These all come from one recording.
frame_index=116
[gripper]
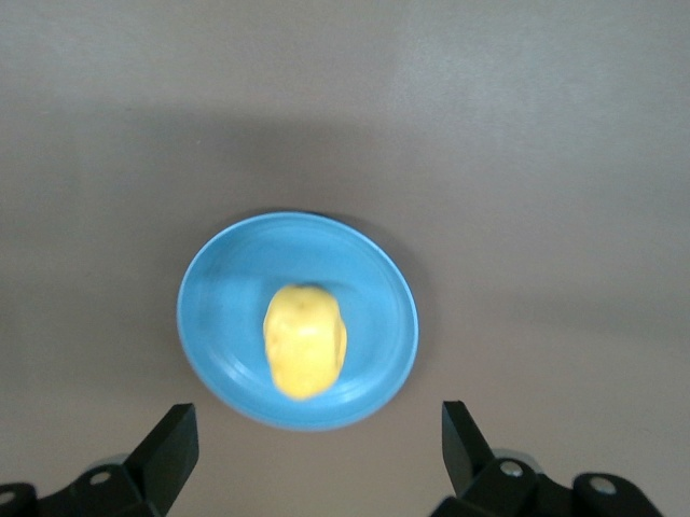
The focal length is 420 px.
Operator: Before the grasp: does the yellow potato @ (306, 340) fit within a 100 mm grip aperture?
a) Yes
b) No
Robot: a) Yes
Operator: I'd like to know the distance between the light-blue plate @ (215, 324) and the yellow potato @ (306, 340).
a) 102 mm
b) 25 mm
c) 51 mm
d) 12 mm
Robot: a) 102 mm
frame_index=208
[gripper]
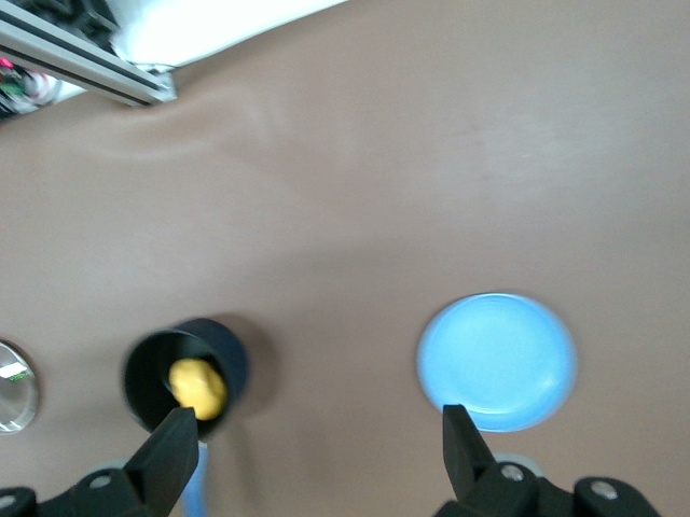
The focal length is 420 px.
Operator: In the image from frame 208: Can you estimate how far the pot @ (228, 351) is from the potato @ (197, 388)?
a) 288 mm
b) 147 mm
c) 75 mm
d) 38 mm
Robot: c) 75 mm
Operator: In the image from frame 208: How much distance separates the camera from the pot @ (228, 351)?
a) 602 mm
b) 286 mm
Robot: a) 602 mm
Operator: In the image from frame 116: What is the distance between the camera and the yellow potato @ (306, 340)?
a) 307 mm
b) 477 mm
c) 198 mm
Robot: a) 307 mm
